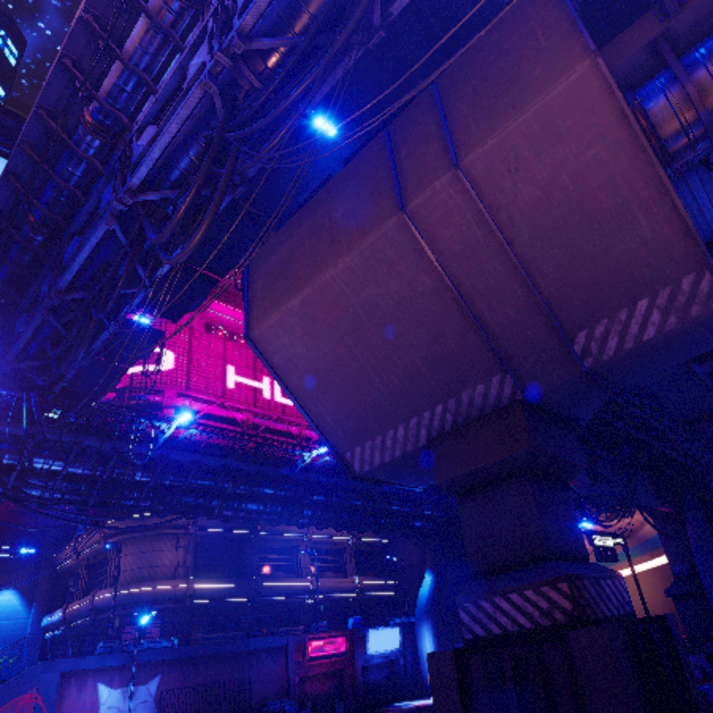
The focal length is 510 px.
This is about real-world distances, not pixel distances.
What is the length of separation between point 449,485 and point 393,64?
13.1 metres

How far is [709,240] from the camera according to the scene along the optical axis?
1502 centimetres

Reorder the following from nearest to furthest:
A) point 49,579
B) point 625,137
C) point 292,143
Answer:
1. point 625,137
2. point 292,143
3. point 49,579

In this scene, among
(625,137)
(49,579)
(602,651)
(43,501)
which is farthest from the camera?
(49,579)

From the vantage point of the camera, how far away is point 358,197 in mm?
12129

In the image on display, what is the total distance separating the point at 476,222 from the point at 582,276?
233 cm

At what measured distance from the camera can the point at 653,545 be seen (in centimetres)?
5521

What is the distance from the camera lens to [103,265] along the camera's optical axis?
16.3 meters

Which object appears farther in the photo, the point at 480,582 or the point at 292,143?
the point at 292,143

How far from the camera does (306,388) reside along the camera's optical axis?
13.9 metres

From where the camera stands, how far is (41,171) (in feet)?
60.5

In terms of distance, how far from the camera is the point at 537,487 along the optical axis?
11.0 metres

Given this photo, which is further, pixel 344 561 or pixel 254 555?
pixel 344 561

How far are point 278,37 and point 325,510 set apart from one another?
25.6 meters

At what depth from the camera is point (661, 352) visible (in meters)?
9.81

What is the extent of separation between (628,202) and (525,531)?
22.5 ft

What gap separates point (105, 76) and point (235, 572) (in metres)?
31.8

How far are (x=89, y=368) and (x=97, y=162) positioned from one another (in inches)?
628

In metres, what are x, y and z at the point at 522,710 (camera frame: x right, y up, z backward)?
(2.98, -6.37, -8.48)

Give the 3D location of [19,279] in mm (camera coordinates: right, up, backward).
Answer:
(-12949, 2885, -21360)

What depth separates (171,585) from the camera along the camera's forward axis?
107 feet

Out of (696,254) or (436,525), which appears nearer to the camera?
(696,254)

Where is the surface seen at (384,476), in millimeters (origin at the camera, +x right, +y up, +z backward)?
(861, -3554, -14710)
